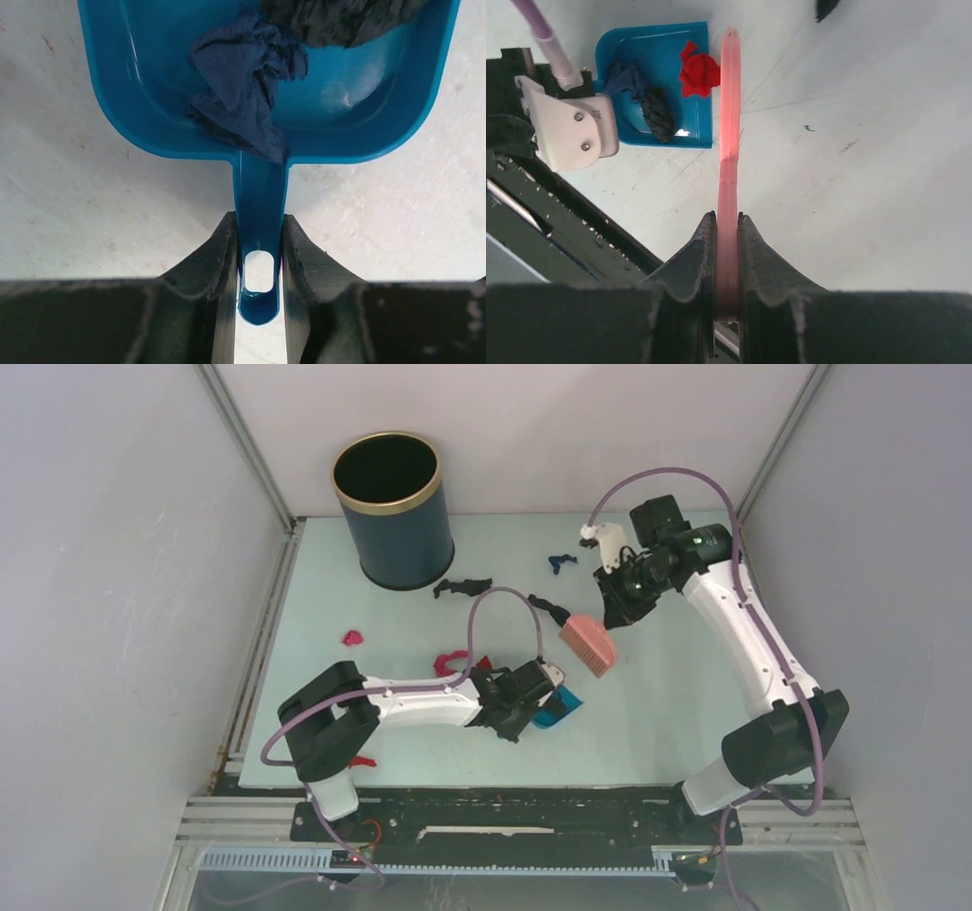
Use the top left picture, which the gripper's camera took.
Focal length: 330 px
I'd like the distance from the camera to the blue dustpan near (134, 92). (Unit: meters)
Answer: Its depth is about 0.129 m.
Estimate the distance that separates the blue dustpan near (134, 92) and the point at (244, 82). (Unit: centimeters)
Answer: Estimated: 4.5 cm.
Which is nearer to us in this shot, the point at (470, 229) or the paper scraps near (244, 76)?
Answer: The paper scraps near (244, 76).
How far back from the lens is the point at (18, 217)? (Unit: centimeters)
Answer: The depth is 17.1 cm.
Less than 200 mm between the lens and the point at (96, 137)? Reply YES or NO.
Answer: YES
